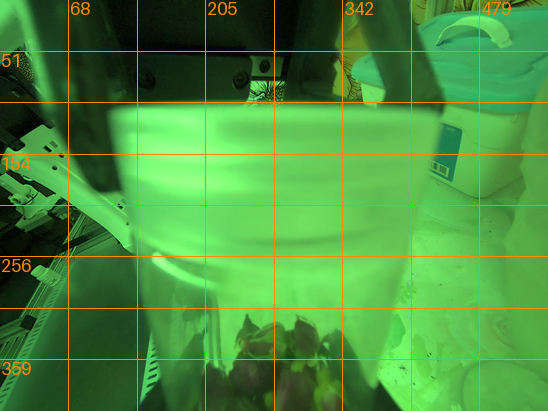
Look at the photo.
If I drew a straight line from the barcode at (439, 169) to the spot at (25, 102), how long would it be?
24.7 inches
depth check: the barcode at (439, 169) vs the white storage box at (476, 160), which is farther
The barcode
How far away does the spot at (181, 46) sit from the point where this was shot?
3.9 inches
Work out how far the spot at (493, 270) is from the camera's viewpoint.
12.7 inches
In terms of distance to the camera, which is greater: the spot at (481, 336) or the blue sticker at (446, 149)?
The blue sticker at (446, 149)
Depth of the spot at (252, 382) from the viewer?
2.6 inches
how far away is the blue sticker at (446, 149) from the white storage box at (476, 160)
1.7 inches
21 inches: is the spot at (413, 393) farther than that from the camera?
Nope
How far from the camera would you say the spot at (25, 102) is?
10.8 inches
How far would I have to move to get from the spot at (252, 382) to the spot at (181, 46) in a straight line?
4.8 inches
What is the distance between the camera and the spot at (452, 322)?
11.7 inches
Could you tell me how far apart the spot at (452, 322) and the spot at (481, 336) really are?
1.1 inches
